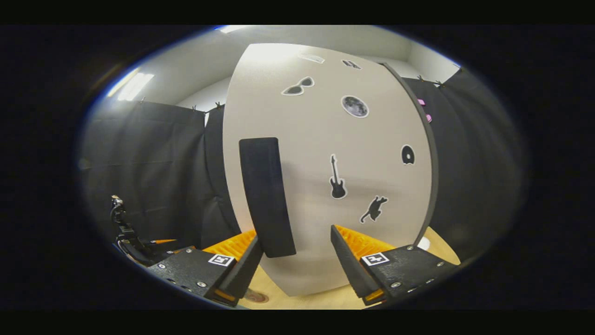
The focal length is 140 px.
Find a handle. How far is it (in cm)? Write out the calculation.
Position in the image: (266, 195)
Edges: (246, 200), (284, 194)
Size in the image = √((284 − 246)² + (200 − 194)²) = 38 px
Real size ≈ 3.3 cm
Depth = focal length × real size / size in the image = 140 × 3.3 / 38 = 12.2 cm
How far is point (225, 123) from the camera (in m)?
0.14
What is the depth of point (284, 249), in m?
0.12
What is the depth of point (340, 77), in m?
0.13
